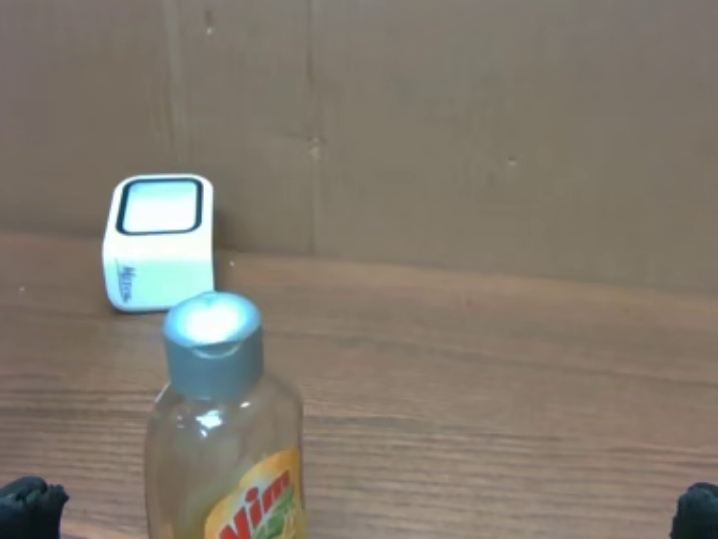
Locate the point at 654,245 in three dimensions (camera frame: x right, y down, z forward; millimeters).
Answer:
(287, -23, 580)

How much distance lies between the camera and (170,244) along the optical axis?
1.715 ft

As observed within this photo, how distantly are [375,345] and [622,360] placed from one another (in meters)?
0.196

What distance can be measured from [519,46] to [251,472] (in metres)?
0.462

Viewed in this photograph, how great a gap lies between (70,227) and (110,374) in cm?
32.4

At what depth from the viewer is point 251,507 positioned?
207mm

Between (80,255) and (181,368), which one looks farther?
(80,255)

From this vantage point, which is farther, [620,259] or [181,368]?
[620,259]

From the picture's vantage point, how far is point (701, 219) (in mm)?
561

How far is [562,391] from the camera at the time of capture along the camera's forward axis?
0.435m

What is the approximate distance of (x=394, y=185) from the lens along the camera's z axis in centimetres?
61.1

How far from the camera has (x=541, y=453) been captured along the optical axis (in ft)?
1.231

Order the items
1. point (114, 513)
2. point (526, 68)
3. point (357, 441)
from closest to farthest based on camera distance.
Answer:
point (114, 513) → point (357, 441) → point (526, 68)

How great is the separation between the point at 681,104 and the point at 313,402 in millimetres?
407

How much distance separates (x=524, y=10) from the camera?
0.526 meters

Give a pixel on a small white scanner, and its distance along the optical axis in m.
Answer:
(163, 240), 0.525 m

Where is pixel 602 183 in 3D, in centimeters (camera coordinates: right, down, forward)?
(22.9, -8.1, 56.8)

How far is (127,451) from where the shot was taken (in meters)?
0.374
